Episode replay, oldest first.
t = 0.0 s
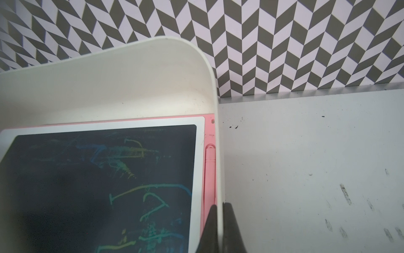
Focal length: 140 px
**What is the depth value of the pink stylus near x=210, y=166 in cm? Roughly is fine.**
12 cm

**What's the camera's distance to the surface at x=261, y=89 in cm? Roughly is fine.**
30 cm

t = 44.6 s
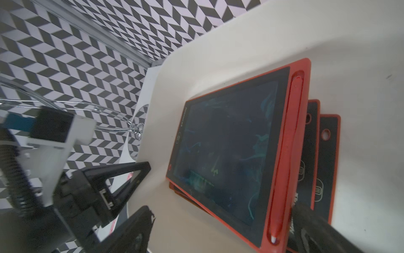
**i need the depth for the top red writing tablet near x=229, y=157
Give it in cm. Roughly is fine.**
15 cm

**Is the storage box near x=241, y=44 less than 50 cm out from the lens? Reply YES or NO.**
YES

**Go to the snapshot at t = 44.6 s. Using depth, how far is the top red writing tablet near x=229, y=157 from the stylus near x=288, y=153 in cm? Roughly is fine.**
6 cm

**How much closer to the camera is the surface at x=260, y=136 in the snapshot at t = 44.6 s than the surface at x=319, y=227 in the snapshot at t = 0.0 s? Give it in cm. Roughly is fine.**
3 cm

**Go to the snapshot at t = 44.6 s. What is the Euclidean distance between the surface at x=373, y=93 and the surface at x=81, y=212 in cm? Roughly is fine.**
31 cm

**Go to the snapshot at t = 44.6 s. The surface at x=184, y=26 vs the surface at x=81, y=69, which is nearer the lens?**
the surface at x=184, y=26

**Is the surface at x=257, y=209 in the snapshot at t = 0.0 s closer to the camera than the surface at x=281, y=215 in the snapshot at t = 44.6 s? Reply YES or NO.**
NO

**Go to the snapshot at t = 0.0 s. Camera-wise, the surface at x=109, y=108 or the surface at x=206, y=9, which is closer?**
the surface at x=109, y=108

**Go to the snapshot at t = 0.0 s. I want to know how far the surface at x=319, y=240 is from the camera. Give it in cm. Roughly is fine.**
15 cm

